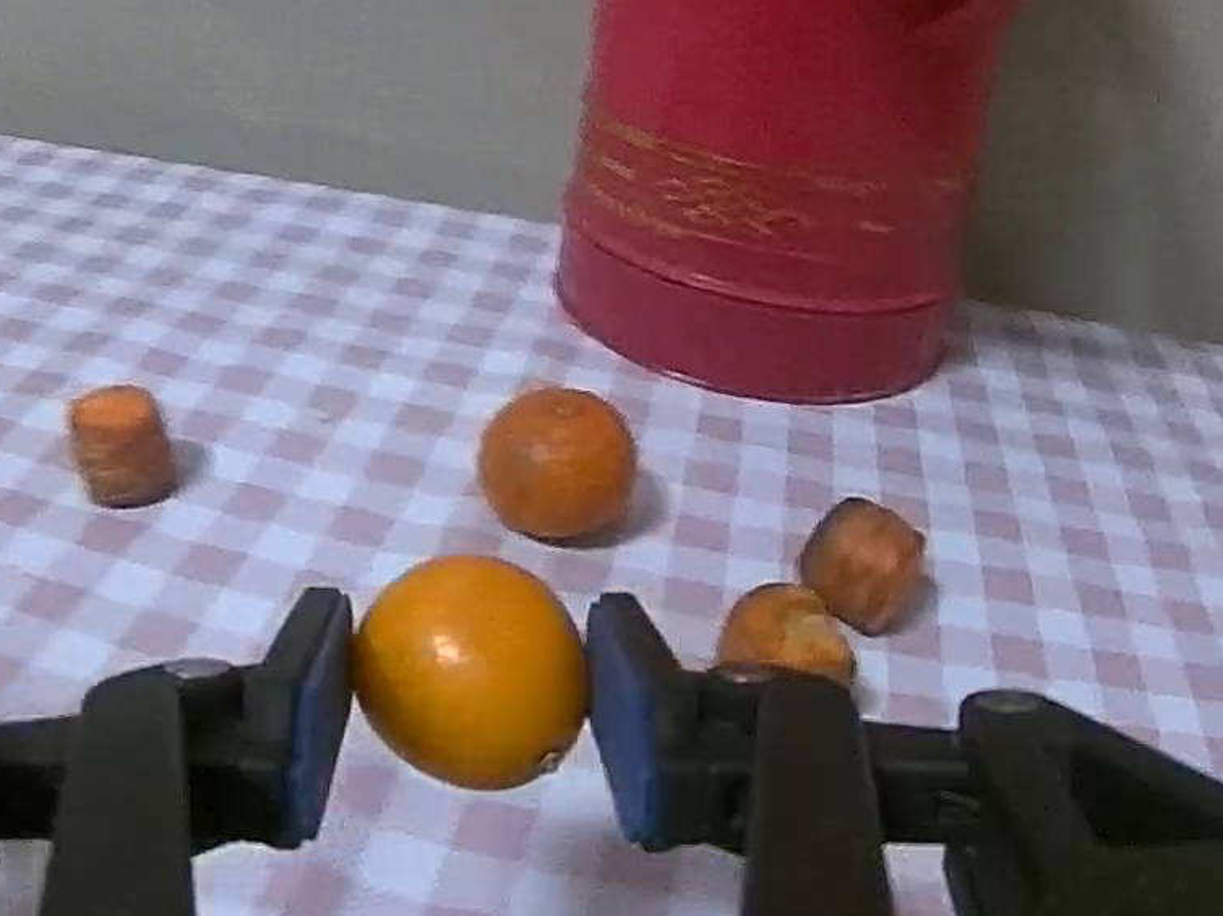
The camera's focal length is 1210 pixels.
What's the minimum gripper opening that fits around the carrot stub?
1. 2.8 cm
2. 4.8 cm
=> 1. 2.8 cm
Distance from camera: which is greater, the carrot stub or the smooth orange fruit?
1. the carrot stub
2. the smooth orange fruit
=> 1. the carrot stub
